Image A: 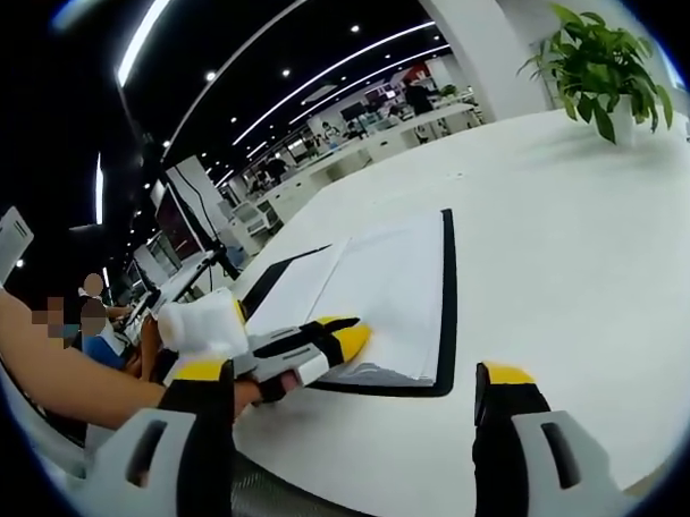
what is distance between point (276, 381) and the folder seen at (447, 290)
19.8 cm.
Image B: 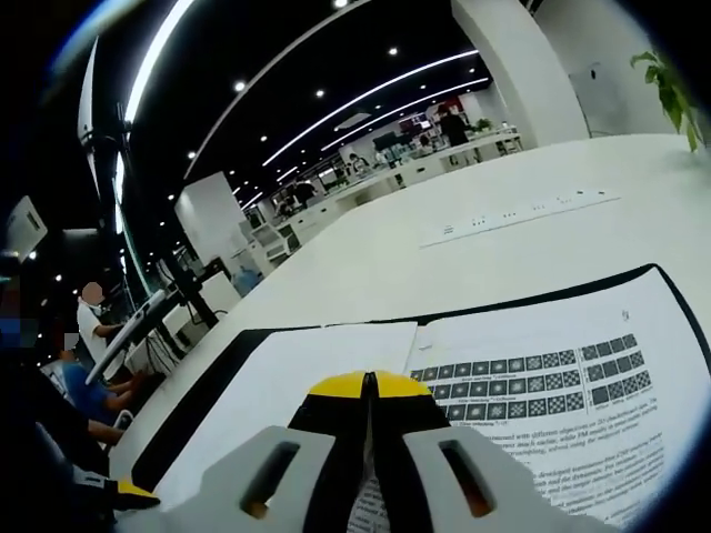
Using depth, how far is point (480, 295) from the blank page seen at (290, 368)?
16.4 cm.
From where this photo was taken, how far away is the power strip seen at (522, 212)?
23.8 cm.
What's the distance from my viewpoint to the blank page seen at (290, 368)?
18.2 cm.
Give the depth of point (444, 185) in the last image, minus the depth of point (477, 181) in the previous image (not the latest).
15.1 cm.
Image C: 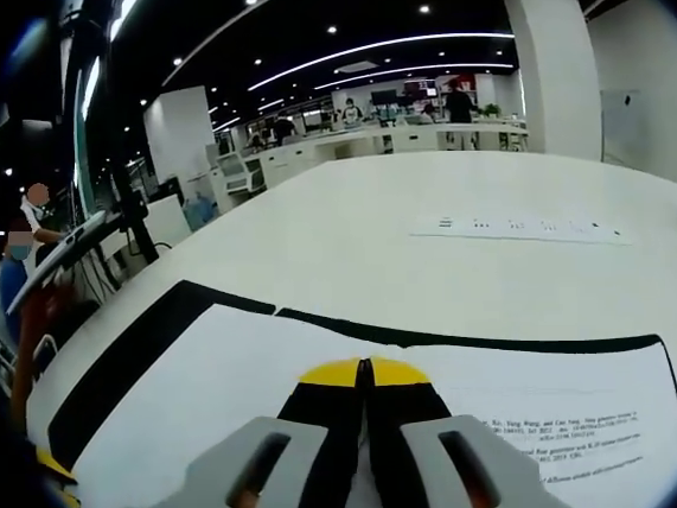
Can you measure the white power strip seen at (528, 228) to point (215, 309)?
33.4 cm.
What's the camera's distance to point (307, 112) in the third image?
516.5 cm.
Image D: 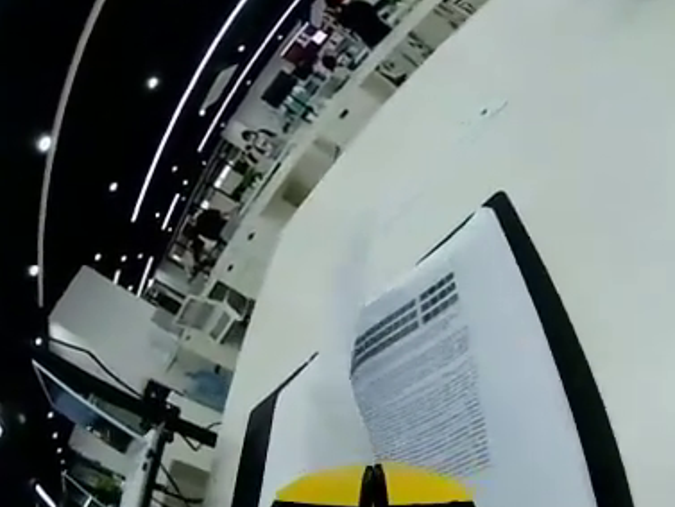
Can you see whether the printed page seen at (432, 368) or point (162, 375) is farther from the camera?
Point (162, 375).
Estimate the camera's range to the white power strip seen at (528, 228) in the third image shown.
21.5 cm.
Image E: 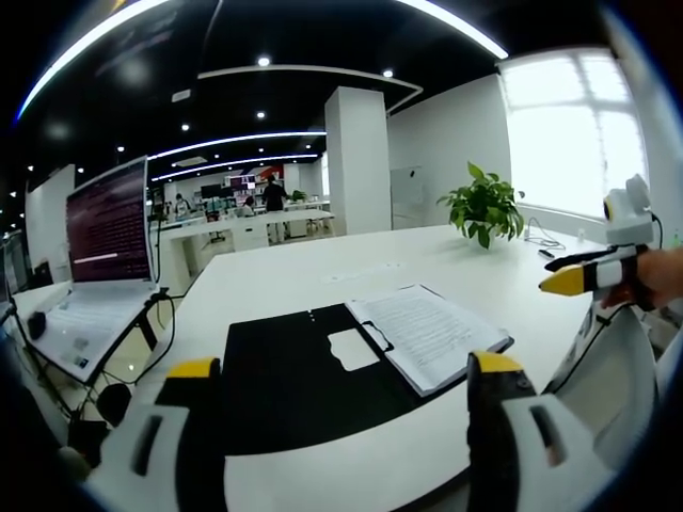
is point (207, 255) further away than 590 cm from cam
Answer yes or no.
No.
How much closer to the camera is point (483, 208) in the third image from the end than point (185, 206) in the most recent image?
454.9 cm.
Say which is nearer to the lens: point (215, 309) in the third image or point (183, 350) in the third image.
Point (183, 350) in the third image.
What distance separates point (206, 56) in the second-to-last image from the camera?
452.6 cm.
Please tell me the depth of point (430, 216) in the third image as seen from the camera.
29.0 cm.
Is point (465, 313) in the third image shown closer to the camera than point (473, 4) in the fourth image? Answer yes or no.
Yes.
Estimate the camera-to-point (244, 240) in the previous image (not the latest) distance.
285.9 cm.
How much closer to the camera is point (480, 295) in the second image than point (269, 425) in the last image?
5.2 cm.
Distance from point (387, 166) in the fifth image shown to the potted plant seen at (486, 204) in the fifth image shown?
253.4 cm.
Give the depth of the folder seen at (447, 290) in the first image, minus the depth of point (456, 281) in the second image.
5.6 cm.
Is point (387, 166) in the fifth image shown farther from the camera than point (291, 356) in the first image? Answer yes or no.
Yes.
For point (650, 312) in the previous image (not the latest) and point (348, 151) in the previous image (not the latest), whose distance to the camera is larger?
Point (348, 151) in the previous image (not the latest).
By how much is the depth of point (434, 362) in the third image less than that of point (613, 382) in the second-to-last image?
2.2 cm.
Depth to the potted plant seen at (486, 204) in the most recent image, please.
79.1 cm.
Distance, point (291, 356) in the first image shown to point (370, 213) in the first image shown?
43.8 cm.
